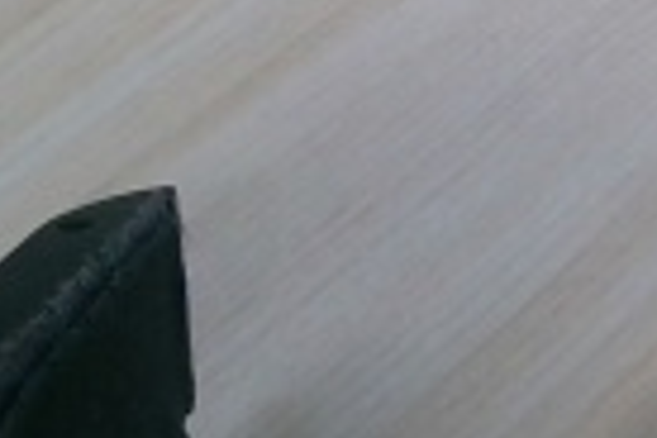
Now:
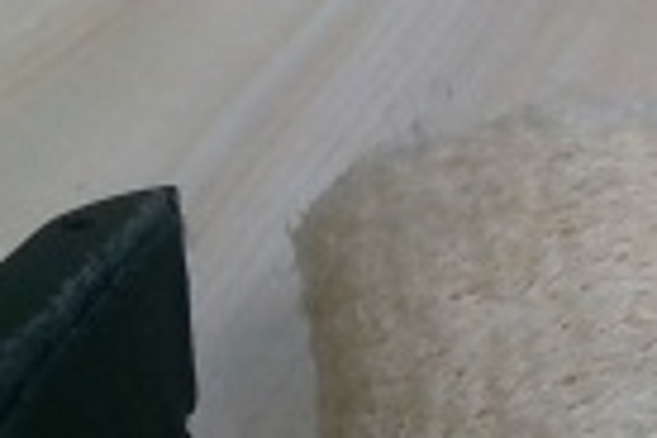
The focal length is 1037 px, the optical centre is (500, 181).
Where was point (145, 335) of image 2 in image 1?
on the gripper
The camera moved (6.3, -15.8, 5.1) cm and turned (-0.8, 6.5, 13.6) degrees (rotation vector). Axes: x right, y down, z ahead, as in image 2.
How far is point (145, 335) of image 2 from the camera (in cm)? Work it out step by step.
In image 1: it moves with the camera, so can't triangulate
Depth ≈ 8.5 cm
